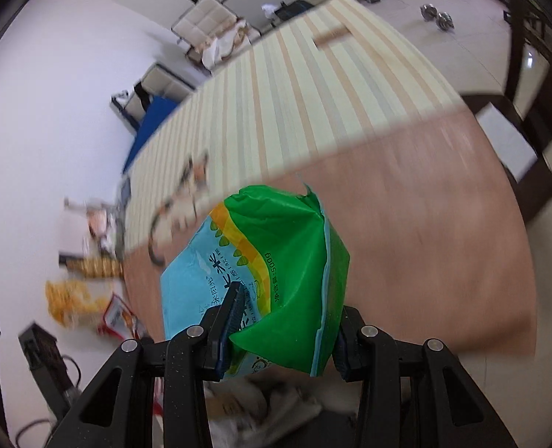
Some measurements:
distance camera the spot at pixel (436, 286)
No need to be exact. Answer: about 16 cm
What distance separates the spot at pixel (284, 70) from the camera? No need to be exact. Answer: about 33 cm
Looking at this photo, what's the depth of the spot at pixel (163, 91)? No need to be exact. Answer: about 90 cm
